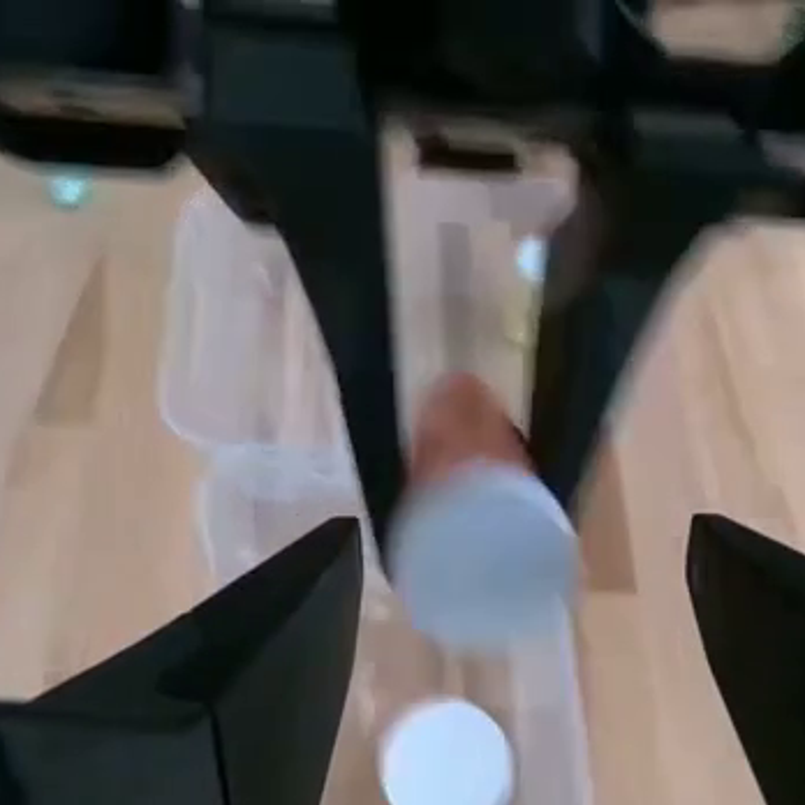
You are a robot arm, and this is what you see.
tool tip to the round white cap at [445, 766], distance please
(in cm) Format: JSON
Answer: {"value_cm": 24.2}
